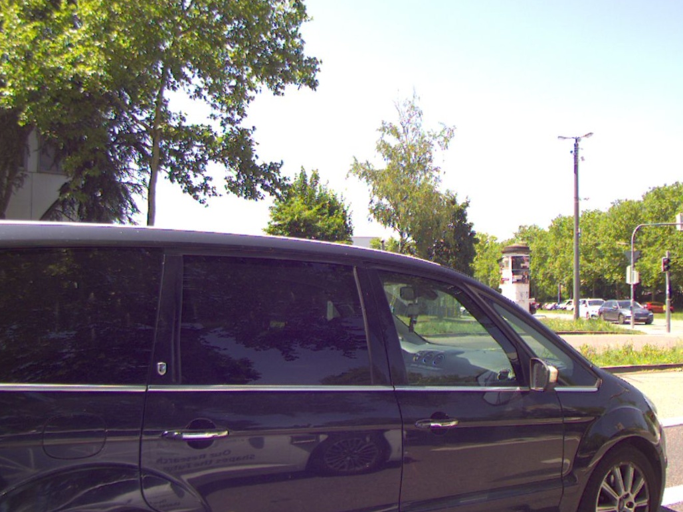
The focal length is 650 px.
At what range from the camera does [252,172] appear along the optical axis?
18.1 meters

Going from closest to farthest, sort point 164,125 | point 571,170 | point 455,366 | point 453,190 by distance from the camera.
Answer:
point 455,366 < point 164,125 < point 571,170 < point 453,190

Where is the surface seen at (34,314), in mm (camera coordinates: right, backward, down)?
(-1054, -2223, 194)

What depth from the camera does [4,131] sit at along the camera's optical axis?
21.1 m

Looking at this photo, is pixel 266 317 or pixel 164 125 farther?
pixel 164 125

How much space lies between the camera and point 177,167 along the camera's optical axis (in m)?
19.1

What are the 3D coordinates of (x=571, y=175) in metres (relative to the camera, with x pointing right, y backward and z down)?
(13.46, -38.78, -4.54)

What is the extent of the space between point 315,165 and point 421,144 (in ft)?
25.4

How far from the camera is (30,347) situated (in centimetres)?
211

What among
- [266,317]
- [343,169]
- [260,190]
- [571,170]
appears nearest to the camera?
[266,317]

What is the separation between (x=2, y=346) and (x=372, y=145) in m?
40.1

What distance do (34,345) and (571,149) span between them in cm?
3992

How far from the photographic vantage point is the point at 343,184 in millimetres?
41976

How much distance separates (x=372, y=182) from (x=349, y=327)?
3452 cm

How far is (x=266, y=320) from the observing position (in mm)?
2594

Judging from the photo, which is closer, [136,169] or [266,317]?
[266,317]

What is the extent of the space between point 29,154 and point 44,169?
74 cm

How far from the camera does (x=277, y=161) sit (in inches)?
715

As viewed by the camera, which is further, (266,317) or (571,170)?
(571,170)

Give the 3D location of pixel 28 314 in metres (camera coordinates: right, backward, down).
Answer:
(-1.07, -2.22, 0.19)

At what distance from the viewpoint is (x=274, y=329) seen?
8.61 feet

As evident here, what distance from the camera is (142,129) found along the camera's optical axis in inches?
724

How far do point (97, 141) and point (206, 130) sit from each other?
302 cm
